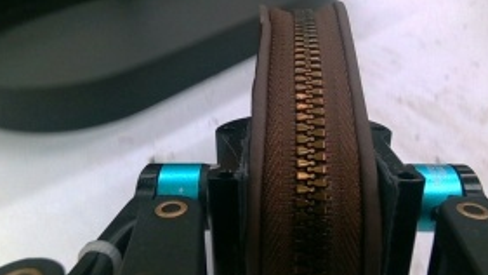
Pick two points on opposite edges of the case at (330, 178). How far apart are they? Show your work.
True size: about 2.7 cm
Edge pixels: (249, 178), (375, 178)
Apparent size = 375 - 249 = 126 px
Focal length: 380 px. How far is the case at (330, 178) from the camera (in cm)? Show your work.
Distance from the camera = focal length * true size / apparent size = 380 * 2.7 / 126 = 8.1 cm
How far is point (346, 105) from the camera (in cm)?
8.8
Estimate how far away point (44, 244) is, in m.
0.15
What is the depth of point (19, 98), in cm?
17.6
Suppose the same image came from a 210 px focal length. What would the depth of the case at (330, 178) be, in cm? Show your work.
Distance from the camera = focal length * true size / apparent size = 210 * 2.7 / 126 = 4.5 cm
